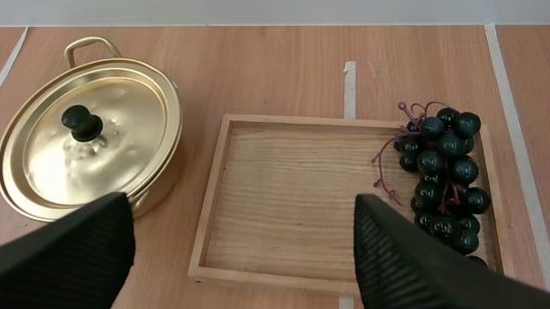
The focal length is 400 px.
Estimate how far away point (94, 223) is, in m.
0.094
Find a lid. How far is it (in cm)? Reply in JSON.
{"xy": [95, 134], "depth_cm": 35.7}
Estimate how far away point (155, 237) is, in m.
0.379
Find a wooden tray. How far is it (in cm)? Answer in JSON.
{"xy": [288, 176], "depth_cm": 39.0}
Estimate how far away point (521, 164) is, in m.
0.378
